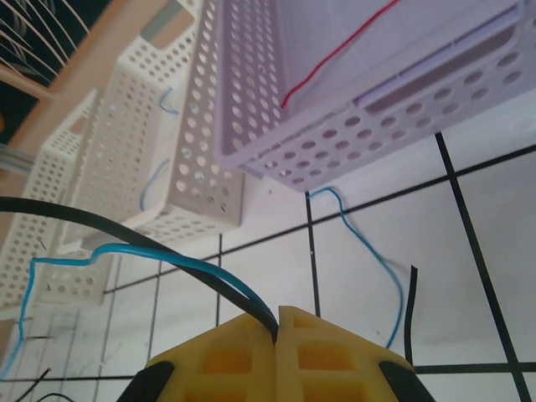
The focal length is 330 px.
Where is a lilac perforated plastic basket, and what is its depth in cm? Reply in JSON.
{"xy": [436, 62], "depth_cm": 14.5}
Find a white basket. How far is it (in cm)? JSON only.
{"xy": [194, 200], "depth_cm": 25.8}
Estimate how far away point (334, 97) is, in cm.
16.0
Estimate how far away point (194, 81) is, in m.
0.288
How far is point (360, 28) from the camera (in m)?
0.273
